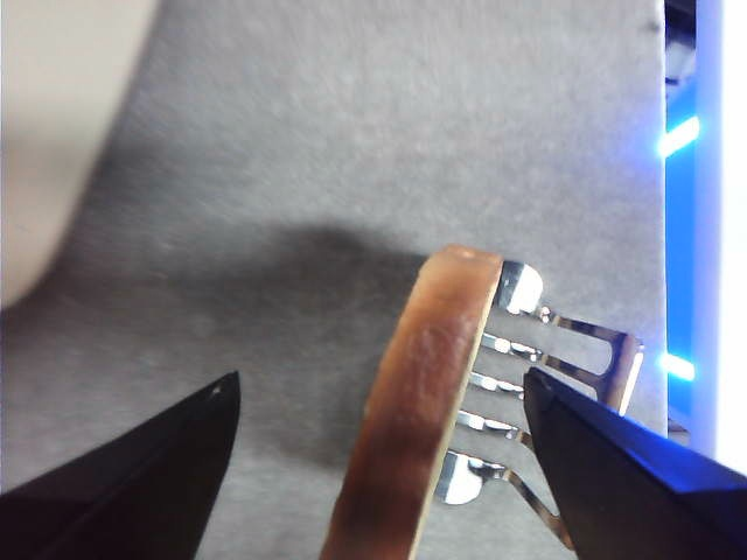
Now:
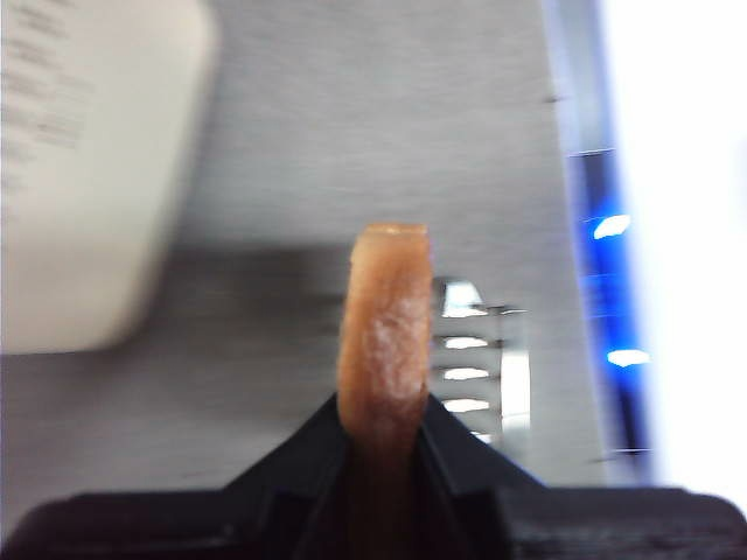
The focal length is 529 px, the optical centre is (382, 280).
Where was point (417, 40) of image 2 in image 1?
out of view
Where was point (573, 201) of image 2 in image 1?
[664, 165]
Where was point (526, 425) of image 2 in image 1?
hidden
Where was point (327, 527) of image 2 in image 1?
on the gripper
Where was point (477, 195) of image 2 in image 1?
[544, 145]
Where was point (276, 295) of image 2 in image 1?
[265, 257]
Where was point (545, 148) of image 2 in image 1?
[637, 91]
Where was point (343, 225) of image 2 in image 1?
[363, 170]
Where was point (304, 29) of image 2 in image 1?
out of view
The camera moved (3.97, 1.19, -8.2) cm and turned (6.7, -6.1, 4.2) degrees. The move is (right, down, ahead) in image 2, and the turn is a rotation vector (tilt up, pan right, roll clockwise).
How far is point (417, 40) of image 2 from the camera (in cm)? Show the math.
Match in image 1: out of view, so can't triangulate
Depth: about 34.2 cm
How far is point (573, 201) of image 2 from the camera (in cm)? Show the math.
Match in image 1: (664, 165)
Lens distortion: small
Without the rotation = (664, 165) rotated by (-6.7, 6.1, -4.2) degrees = (726, 200)
Disparity in x = 726 - 573 = 153 px
Pixels from centre = 726 - 382 = 344 px
Depth = (focal length * move right - pixels from centre * move ahead) / disparity = (529 * 3.97 - 344 * (-8.2)) / 153 = (2100.13 - (-2820.8)) / 153 = 4920.93 / 153 = 32.2 cm
